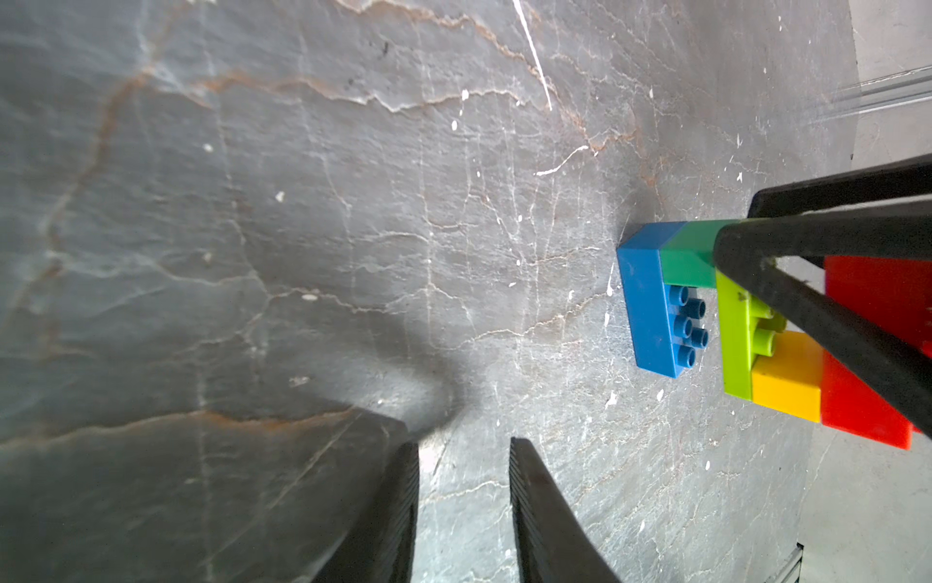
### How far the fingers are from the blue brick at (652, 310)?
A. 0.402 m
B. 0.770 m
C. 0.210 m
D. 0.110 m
D.

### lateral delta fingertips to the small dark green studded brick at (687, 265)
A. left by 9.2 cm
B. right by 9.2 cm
B.

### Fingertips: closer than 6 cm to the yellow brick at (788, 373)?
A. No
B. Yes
A.

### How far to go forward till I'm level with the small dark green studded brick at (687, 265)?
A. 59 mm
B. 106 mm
A.

